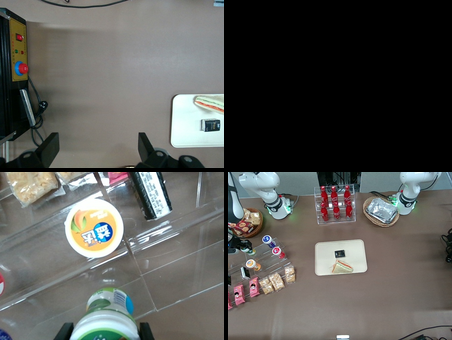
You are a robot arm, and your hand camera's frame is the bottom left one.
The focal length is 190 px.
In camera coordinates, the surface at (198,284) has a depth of 35.2 cm.
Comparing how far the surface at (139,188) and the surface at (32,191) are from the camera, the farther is the surface at (32,191).
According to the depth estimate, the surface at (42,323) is 37.3 cm from the camera.
